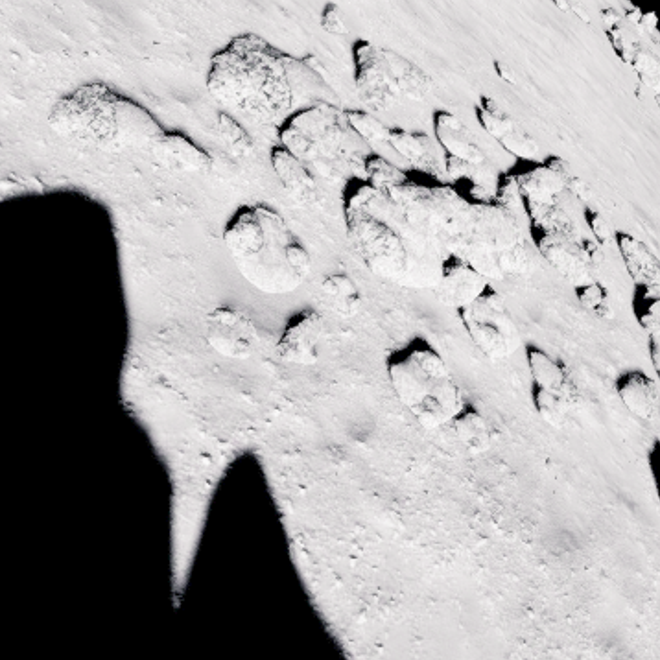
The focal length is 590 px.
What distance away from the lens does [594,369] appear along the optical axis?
9448mm

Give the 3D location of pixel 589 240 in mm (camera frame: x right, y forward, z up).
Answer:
(4765, 11389, 1669)

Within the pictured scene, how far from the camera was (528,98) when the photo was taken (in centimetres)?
1283

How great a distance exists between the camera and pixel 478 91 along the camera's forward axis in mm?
11518

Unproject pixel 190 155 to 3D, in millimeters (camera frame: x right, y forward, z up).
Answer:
(-1454, 5961, 1794)

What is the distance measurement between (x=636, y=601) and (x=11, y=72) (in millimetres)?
9045

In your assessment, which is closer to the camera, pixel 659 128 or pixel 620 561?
pixel 620 561

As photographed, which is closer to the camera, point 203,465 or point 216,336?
point 203,465

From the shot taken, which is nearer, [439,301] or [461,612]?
[461,612]

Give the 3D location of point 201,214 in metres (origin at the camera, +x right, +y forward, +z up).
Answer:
(-1.32, 5.88, 1.17)

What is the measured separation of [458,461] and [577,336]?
4072mm

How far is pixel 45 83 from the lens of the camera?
539 centimetres

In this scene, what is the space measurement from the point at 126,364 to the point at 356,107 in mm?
5761

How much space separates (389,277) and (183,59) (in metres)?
3.55

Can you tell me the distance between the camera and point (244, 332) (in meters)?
5.51

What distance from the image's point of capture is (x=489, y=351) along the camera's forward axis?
773 cm

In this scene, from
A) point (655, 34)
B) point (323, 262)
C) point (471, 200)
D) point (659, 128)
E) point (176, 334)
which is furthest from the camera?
point (655, 34)

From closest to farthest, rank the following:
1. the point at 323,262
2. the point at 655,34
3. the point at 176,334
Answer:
the point at 176,334, the point at 323,262, the point at 655,34

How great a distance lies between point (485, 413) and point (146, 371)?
4.29 meters

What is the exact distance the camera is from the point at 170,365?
4906 millimetres

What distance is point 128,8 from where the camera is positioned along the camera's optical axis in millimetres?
6631

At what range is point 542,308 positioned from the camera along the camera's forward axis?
30.4 ft

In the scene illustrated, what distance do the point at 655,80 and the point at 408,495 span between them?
1859 cm
